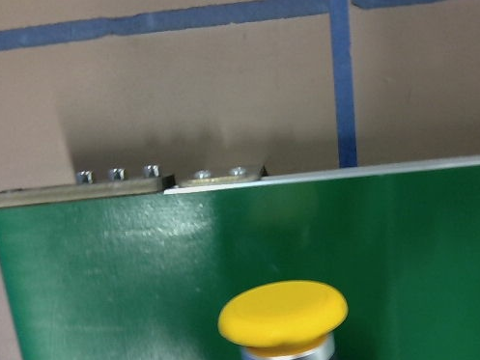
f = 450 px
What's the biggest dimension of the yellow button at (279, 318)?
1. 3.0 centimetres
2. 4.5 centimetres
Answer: 2.
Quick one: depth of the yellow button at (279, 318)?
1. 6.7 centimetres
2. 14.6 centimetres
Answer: 2.
